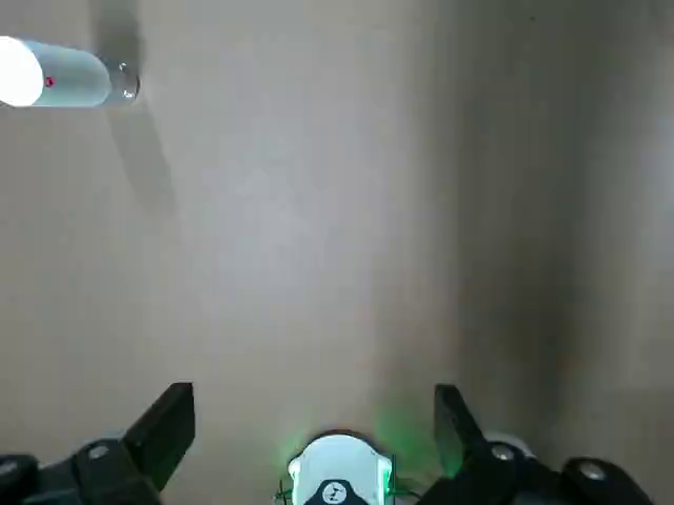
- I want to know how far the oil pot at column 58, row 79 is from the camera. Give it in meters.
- ~0.392 m
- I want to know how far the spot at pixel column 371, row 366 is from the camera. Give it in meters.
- ~0.682 m
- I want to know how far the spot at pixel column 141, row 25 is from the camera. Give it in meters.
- ~0.519 m
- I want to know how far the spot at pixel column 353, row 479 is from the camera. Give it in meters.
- ~0.665 m
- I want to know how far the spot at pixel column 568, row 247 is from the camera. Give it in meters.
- ~0.597 m
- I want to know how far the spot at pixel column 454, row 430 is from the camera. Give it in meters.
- ~0.110 m
